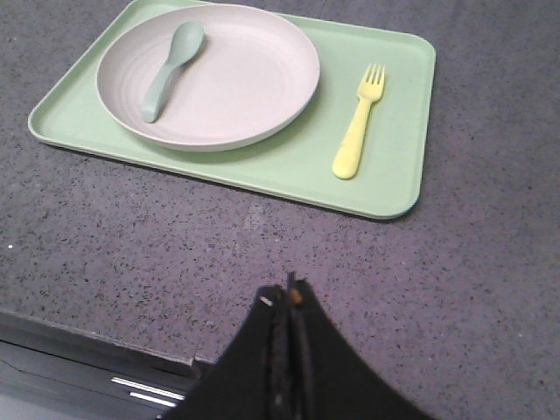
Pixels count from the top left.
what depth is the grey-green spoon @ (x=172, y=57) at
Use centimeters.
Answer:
47.4 centimeters
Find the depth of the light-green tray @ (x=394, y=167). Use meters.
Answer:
0.394 meters
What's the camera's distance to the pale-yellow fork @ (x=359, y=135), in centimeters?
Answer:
40.9 centimeters
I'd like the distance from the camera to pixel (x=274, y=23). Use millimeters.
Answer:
494 millimeters
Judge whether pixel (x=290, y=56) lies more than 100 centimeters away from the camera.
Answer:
nope
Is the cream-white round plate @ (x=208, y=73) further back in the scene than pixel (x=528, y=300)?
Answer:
yep
